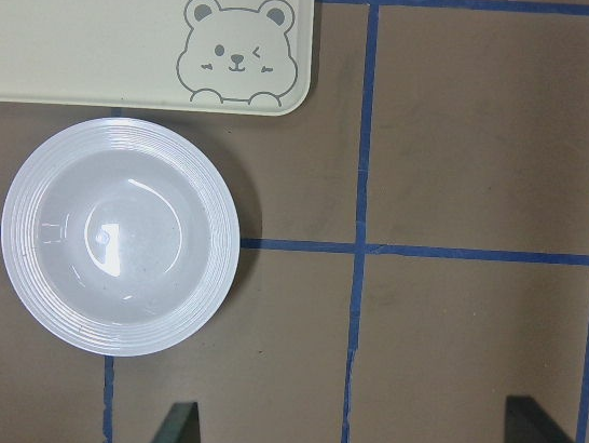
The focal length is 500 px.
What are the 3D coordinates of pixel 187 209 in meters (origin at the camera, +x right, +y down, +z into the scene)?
(-0.103, -0.012, 0.485)

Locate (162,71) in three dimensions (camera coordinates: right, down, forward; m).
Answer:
(-0.126, -0.143, 0.485)

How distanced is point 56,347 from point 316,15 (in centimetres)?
41.7

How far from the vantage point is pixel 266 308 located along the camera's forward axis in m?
0.50

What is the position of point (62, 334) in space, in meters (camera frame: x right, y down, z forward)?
(-0.219, 0.107, 0.479)

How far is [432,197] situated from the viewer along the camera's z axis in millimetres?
483

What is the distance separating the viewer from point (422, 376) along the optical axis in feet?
1.63

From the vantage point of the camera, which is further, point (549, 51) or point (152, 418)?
point (152, 418)

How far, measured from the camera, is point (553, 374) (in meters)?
0.49

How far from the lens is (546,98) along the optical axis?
47.1cm

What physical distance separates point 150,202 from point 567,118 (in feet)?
1.35

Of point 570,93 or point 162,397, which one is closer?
point 570,93

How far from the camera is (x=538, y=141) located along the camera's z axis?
474mm

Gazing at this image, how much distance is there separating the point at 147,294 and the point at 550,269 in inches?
15.72

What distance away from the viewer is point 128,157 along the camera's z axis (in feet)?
1.54

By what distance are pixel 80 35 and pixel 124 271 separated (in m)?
0.23

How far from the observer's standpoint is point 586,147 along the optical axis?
1.548 ft

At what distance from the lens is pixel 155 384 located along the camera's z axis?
20.09 inches

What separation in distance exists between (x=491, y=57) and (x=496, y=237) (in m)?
0.17

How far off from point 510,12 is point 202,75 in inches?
11.81

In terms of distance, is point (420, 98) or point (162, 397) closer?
point (420, 98)
